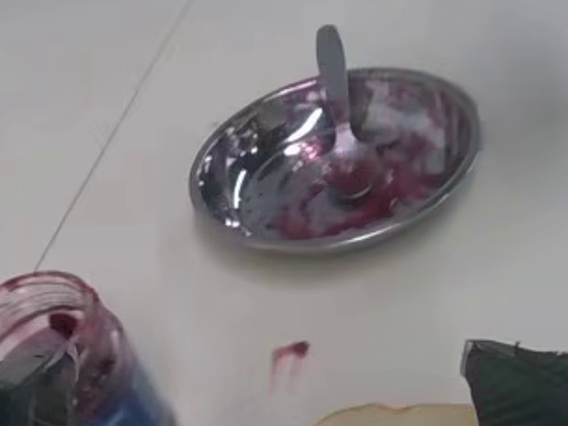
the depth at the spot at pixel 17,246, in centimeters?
About 41 cm
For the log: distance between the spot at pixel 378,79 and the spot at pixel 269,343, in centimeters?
About 16 cm
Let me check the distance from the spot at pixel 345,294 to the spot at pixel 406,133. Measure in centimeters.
About 10 cm
